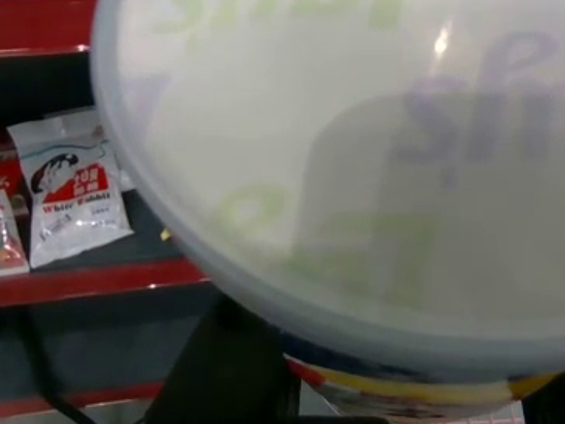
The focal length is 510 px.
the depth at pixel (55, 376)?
110 cm

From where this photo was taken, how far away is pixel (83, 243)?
76 cm

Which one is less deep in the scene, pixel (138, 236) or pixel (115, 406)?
pixel (138, 236)

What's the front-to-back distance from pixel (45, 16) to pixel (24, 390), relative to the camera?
71 cm

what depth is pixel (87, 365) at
110 cm

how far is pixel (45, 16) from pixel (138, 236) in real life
42 cm

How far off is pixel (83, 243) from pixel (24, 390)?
51 cm

